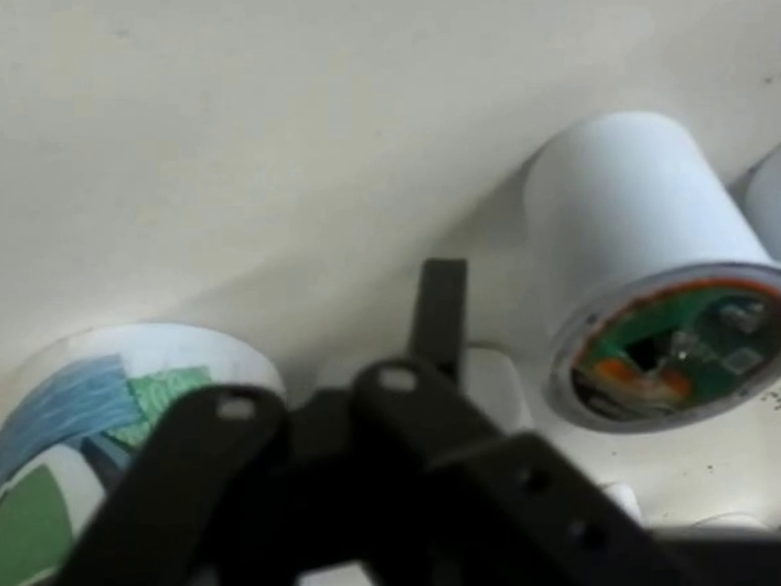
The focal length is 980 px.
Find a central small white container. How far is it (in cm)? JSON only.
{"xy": [677, 316], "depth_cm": 15.8}
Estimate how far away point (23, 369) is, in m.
0.20
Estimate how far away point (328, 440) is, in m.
0.12
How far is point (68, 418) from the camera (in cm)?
18.4
